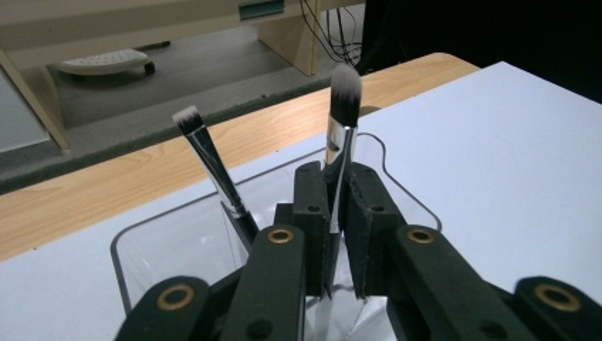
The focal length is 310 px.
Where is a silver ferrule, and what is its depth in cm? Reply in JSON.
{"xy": [199, 138], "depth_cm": 11.4}
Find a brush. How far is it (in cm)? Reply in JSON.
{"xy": [186, 118], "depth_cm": 11.3}
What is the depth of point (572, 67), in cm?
96.4
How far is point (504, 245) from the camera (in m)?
0.237
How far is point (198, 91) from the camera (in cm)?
151.6
